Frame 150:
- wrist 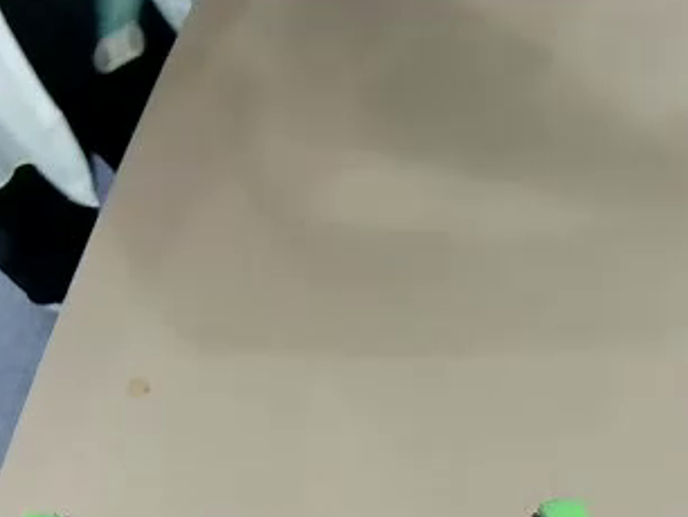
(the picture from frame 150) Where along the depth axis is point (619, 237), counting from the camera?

About 671 mm from the camera.

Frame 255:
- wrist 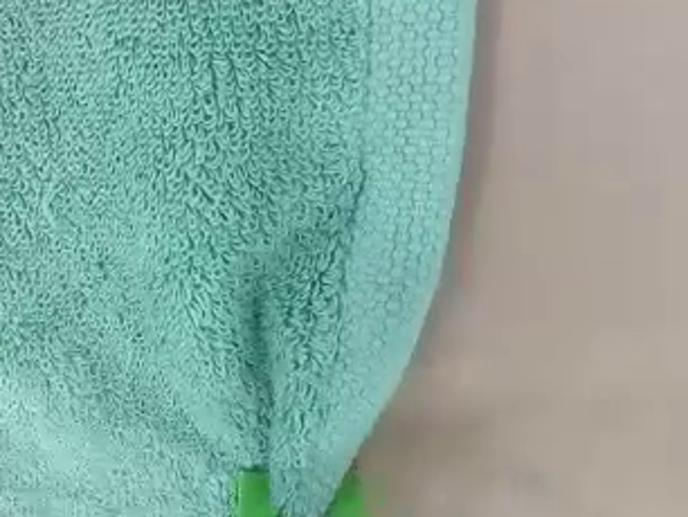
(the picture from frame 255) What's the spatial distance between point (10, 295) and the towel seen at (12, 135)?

Close to 29 mm.

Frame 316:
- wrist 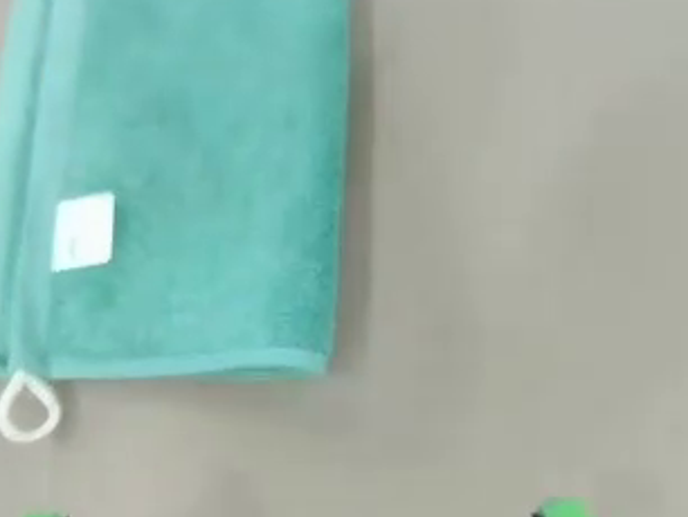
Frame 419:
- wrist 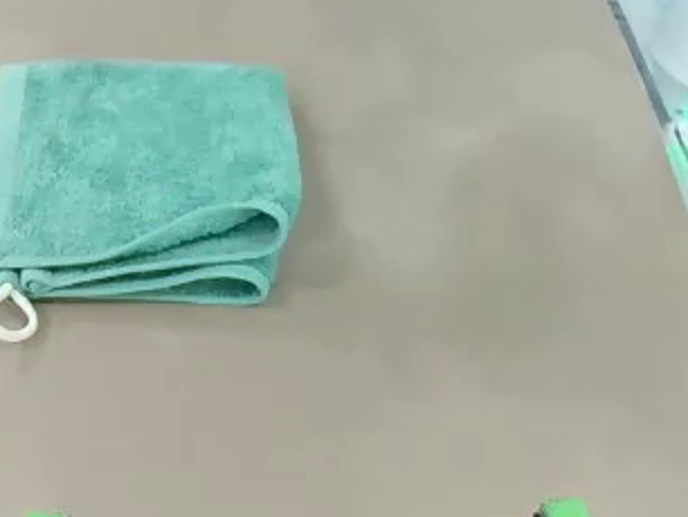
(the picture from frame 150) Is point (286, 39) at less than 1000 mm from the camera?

yes

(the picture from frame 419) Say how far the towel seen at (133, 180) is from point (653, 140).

362 mm or so.

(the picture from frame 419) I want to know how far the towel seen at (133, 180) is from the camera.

It's 471 mm away.

